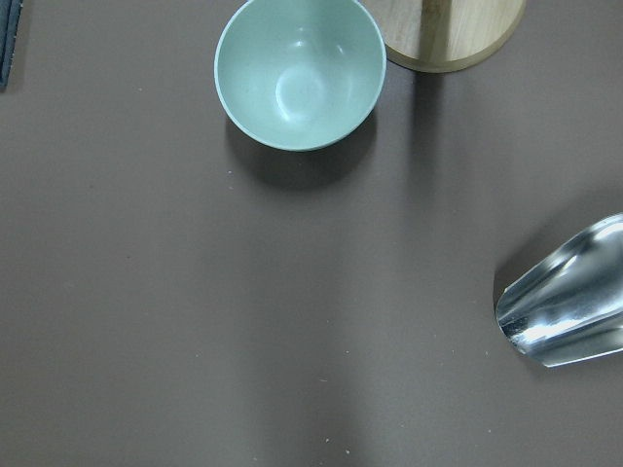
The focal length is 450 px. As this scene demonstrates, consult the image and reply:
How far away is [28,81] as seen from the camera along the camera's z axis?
1.419ft

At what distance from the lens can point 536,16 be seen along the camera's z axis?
1.280 feet

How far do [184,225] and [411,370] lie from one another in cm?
23.5

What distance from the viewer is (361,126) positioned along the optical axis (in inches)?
15.68

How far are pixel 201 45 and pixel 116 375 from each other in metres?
0.311

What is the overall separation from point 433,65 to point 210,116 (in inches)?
7.99

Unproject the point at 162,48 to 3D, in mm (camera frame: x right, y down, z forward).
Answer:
(-141, -172, 421)

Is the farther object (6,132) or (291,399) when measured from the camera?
(6,132)

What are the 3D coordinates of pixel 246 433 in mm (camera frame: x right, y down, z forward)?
(-57, 174, 389)

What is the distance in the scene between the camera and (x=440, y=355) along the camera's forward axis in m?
0.378

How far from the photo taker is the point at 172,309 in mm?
403

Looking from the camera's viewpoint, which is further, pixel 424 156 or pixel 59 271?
pixel 59 271

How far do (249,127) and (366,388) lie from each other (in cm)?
23.8

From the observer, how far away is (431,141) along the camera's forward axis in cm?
39.1

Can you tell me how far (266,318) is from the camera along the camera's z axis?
1.293 feet

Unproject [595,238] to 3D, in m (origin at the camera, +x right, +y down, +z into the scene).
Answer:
(0.218, 0.005, 0.347)

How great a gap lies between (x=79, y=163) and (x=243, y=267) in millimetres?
185

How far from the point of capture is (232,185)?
40.5cm

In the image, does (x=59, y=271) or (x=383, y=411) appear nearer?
(x=383, y=411)

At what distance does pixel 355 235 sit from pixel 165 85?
8.85 inches

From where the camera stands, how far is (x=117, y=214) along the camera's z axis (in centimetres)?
41.4
